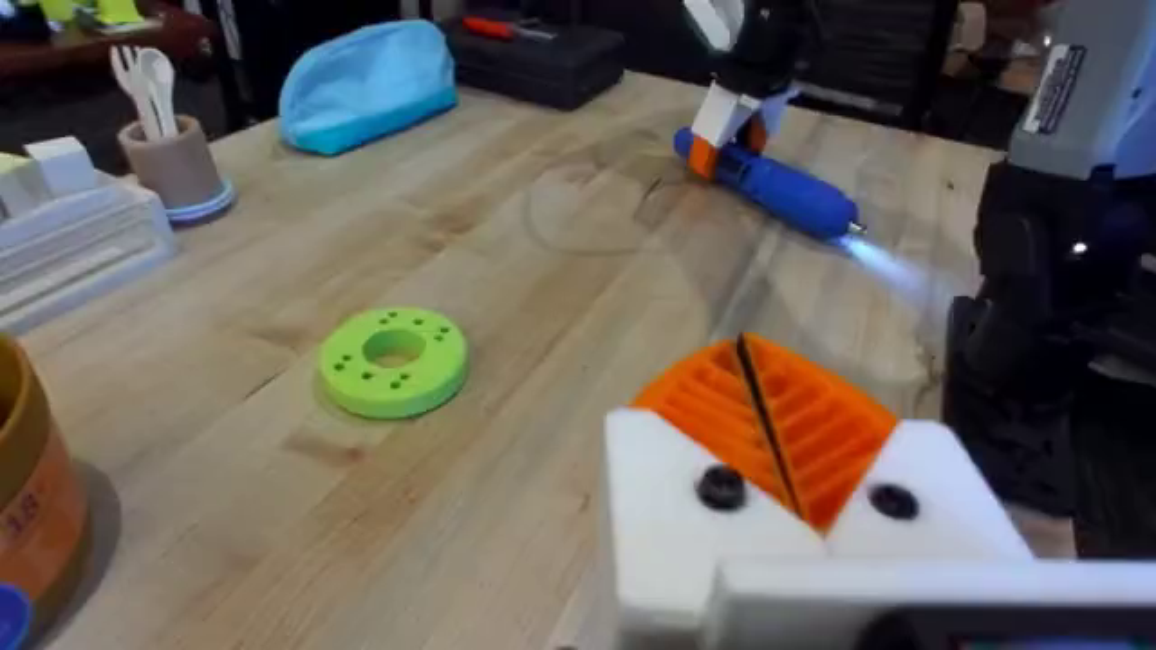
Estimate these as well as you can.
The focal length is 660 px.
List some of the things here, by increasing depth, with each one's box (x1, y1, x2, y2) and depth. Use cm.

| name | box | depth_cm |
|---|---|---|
| brown cup | [0, 334, 92, 639] | 26.2 |
| lime green ring | [318, 307, 468, 419] | 40.8 |
| white cube | [25, 135, 98, 197] | 45.2 |
| white plastic fork | [110, 45, 161, 141] | 51.8 |
| brown cup | [117, 116, 224, 209] | 51.8 |
| blue fabric pouch | [278, 20, 457, 155] | 66.7 |
| black case | [441, 18, 623, 110] | 78.3 |
| red screwdriver | [462, 16, 556, 42] | 81.1 |

